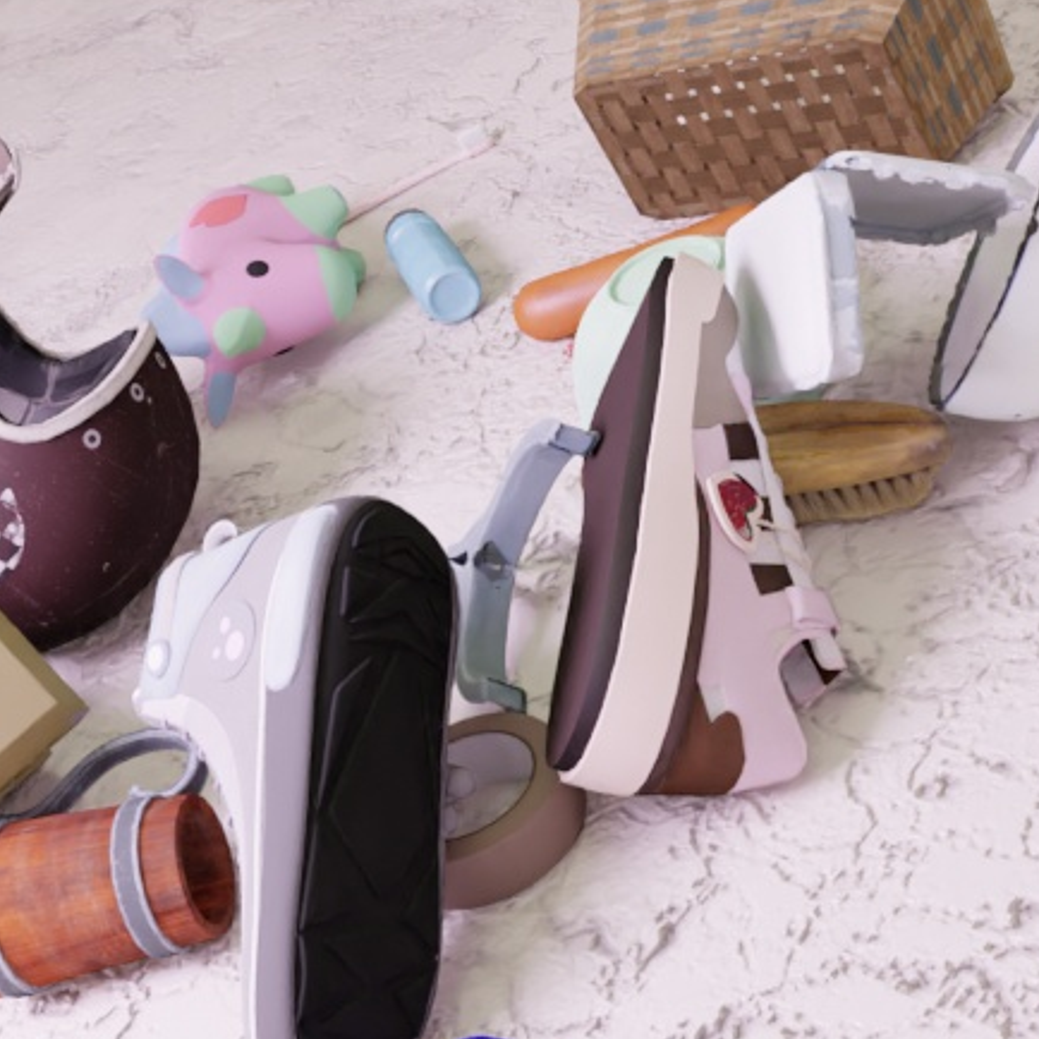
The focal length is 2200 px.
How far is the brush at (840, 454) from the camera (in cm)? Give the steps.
Edge pixels: (771, 459), (947, 449)
Actual size across the line of sight ≈ 8.7 cm
Size in the image = √((947 − 771)² + (459 − 449)²) = 176 px
Distance from the camera = focal length × actual size / size in the image = 2200 × 8.7 / 176 = 108.8 cm
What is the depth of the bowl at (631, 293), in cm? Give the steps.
Edge pixels: (725, 240), (575, 408)
Actual size across the line of sight ≈ 12.2 cm
Size in the image = √((725 − 575)² + (408 − 240)²) = 225 px
Distance from the camera = focal length × actual size / size in the image = 2200 × 12.2 / 225 = 119.3 cm
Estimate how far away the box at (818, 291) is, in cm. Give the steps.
Edge pixels: (976, 168), (756, 400)
Actual size across the line of sight ≈ 15.0 cm
Size in the image = √((976 − 756)² + (400 − 168)²) = 320 px
Distance from the camera = focal length × actual size / size in the image = 2200 × 15.0 / 320 = 103.1 cm
